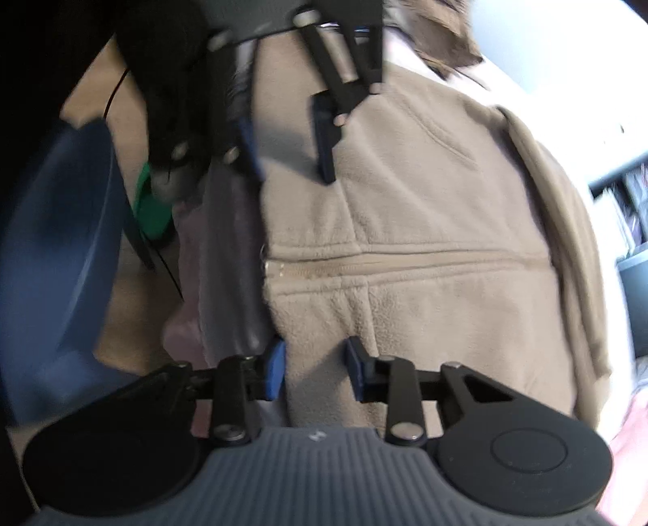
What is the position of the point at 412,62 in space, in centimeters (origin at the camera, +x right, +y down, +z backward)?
(15.0, -34.1, -38.6)

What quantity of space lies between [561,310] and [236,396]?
0.455 metres

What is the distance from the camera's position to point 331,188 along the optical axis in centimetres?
18.8

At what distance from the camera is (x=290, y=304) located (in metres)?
0.134

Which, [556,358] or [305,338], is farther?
[556,358]

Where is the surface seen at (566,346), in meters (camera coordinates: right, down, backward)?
(0.354, 0.103, -0.318)

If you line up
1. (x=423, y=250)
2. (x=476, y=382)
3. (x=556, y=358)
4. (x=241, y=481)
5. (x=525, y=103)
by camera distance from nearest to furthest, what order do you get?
(x=241, y=481) → (x=476, y=382) → (x=423, y=250) → (x=556, y=358) → (x=525, y=103)

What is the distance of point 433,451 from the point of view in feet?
0.175

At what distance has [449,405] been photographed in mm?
75

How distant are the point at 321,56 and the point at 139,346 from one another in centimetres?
69.2

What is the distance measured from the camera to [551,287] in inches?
13.02

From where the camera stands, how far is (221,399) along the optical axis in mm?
71

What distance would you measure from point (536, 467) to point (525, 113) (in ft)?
3.857

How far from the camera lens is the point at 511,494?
0.037 metres

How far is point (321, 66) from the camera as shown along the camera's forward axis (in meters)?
0.127

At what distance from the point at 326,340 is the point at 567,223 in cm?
42.9

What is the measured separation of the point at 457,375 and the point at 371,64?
159 millimetres

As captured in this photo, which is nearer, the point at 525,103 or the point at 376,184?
the point at 376,184

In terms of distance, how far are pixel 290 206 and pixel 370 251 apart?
5.7 centimetres

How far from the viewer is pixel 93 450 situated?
44mm

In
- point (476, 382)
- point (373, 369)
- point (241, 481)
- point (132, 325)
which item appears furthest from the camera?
point (132, 325)

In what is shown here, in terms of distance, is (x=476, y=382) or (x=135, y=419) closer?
(x=135, y=419)

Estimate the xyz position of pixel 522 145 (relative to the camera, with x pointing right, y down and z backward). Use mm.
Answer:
(311, -197, -356)
